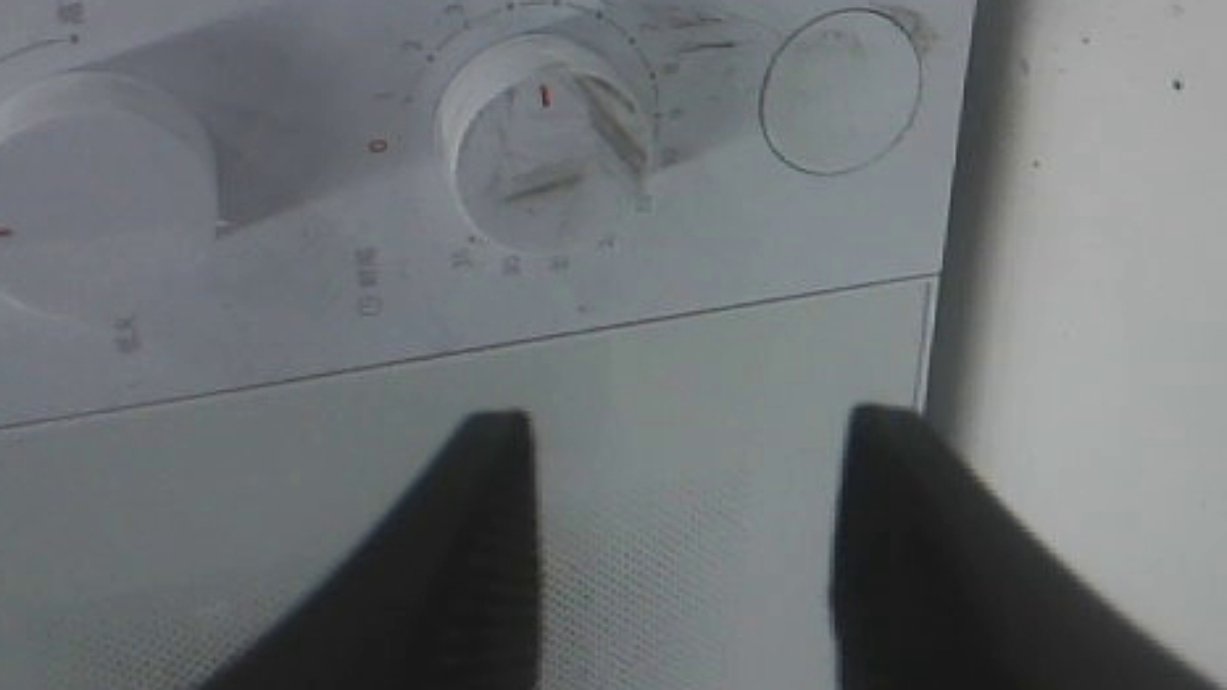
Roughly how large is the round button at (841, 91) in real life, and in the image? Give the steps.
True size ≈ 3.4 cm
Edges: (841, 11), (841, 172)
Apparent size = 172 - 11 = 161 px
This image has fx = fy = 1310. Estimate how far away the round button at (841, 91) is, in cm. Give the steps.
Distance from the camera = focal length · true size / apparent size = 1310 · 3.4 / 161 = 27.7 cm
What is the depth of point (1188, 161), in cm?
23.6
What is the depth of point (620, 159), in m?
0.239
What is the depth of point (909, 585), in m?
0.096
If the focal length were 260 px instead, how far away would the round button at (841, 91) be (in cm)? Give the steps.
Distance from the camera = focal length · true size / apparent size = 260 · 3.4 / 161 = 5.5 cm
